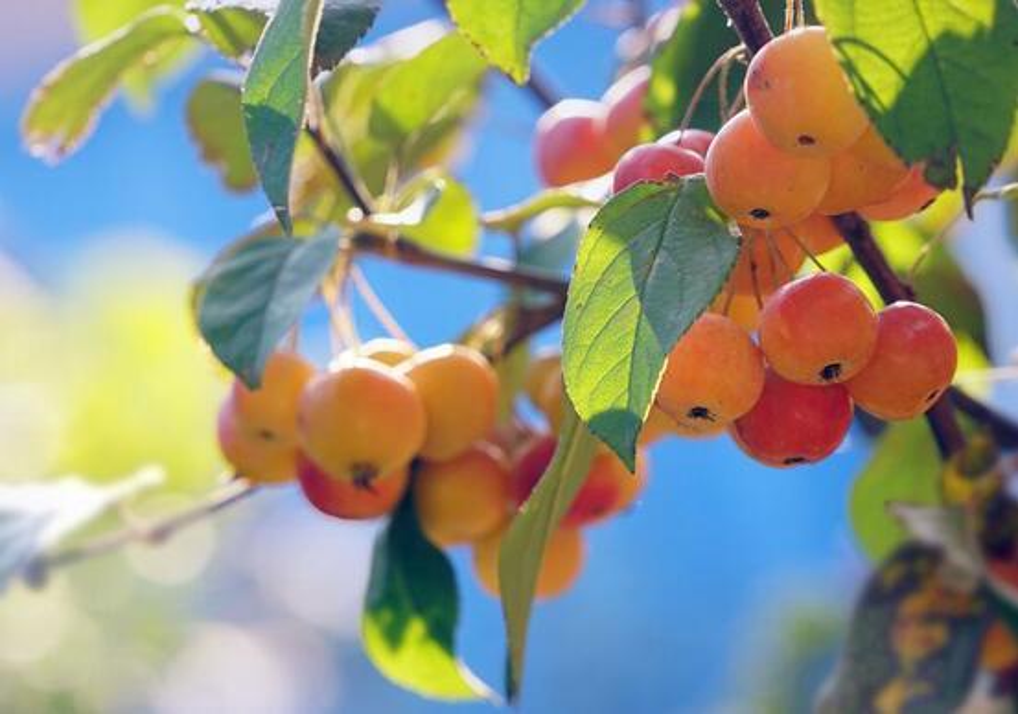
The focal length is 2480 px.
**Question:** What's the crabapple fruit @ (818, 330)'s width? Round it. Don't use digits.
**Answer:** Two centimetres.

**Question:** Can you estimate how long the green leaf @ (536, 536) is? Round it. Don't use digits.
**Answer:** Seven centimetres.

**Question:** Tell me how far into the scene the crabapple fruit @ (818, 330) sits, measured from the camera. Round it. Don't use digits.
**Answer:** Forty-eight centimetres.

